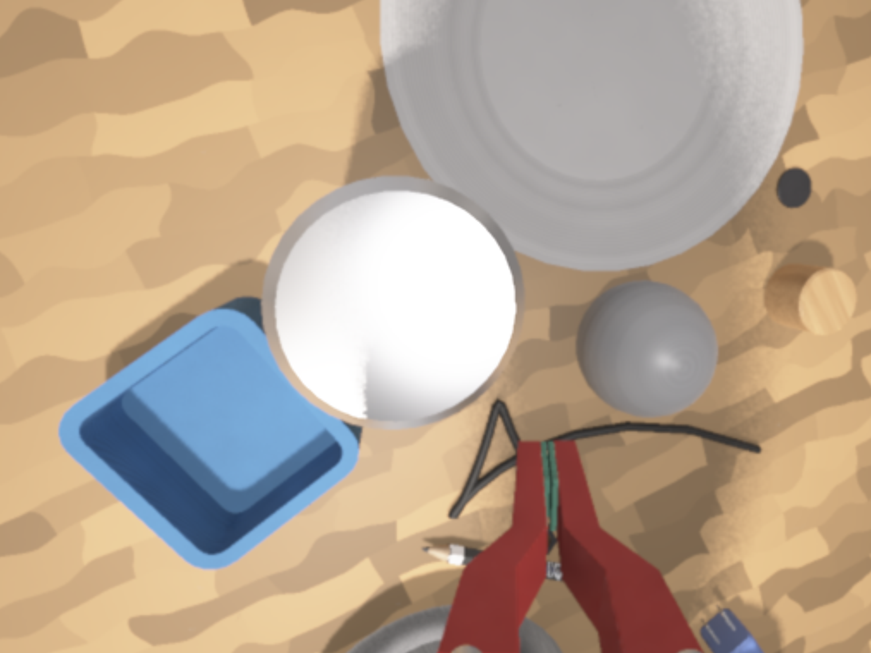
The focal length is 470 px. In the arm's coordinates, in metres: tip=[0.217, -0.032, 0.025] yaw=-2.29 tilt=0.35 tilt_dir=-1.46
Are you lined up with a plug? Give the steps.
Plug: pixel (730, 640)
Where the gripper would land: (477, 352)
Offset right in the picture ≈ 0.151 m
Offset up in the picture ≈ -0.188 m
Picture right, in the arm's axes = (cos(yaw), sin(yaw)) = (cos(-2.29), sin(-2.29)) = (-0.659, -0.752)
Picture up, in the arm's axes = (-sin(yaw), cos(yaw)) = (0.752, -0.659)
Move = offset right × picture right + offset up × picture up = 0.151 × (-0.659, -0.752) + (-0.188) × (0.752, -0.659) = (-0.241, 0.010) m
New position = tip + move = (0.217, -0.032) + (-0.241, 0.010) = (-0.024, -0.022) m
Length of the move = √((-0.241)² + 0.010²) = 0.241 m
Lined up (within 0.02 m)? 0.241 ≥ 0.02, so no
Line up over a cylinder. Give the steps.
Cylinder: pixel (810, 298)
Where the gripper would land: (477, 352)
Offset right in the picture ≈ 0.181 m
Offset up in the picture ≈ 0.026 m
Picture right, in the arm's axes = (cos(yaw), sin(yaw)) = (cos(-2.29), sin(-2.29)) = (-0.659, -0.752)
Picture up, in the arm's axes = (-sin(yaw), cos(yaw)) = (0.752, -0.659)
Move = offset right × picture right + offset up × picture up = 0.181 × (-0.659, -0.752) + 0.026 × (0.752, -0.659) = (-0.100, -0.153) m
New position = tip + move = (0.217, -0.032) + (-0.100, -0.153) = (0.117, -0.185) m
Length of the move = √((-0.100)² + (-0.153)²) = 0.183 m
Lined up before the move (within 0.02 m)? 0.183 ≥ 0.02, so no
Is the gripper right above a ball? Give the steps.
Ball: pixel (646, 349)
Where the gripper would land: (477, 352)
Offset right in the picture ≈ 0.063 m
Offset up in the picture ≈ 0.014 m
Picture right, in the arm's axes = (cos(yaw), sin(yaw)) = (cos(-2.29), sin(-2.29)) = (-0.659, -0.752)
Picture up, in the arm's axes = (-sin(yaw), cos(yaw)) = (0.752, -0.659)
Move = offset right × picture right + offset up × picture up = 0.063 × (-0.659, -0.752) + 0.014 × (0.752, -0.659) = (-0.031, -0.057) m
New position = tip + move = (0.217, -0.032) + (-0.031, -0.057) = (0.186, -0.089) m
Length of the move = √((-0.031)² + (-0.057)²) = 0.065 m
Lined up (within 0.02 m)? 0.065 ≥ 0.02, so no
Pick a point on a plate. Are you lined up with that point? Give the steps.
Plate: pixel (593, 50)
Where the gripper would land: (477, 352)
Offset right in the picture ≈ 0.062 m
Offset up in the picture ≈ 0.155 m
Picture right, in the arm's axes = (cos(yaw), sin(yaw)) = (cos(-2.29), sin(-2.29)) = (-0.659, -0.752)
Picture up, in the arm's axes = (-sin(yaw), cos(yaw)) = (0.752, -0.659)
Move = offset right × picture right + offset up × picture up = 0.062 × (-0.659, -0.752) + 0.155 × (0.752, -0.659) = (0.076, -0.149) m
New position = tip + move = (0.217, -0.032) + (0.076, -0.149) = (0.293, -0.181) m
Length of the move = √(0.076² + (-0.149)²) = 0.167 m
Lined up (within 0.02 m)? 0.167 ≥ 0.02, so no
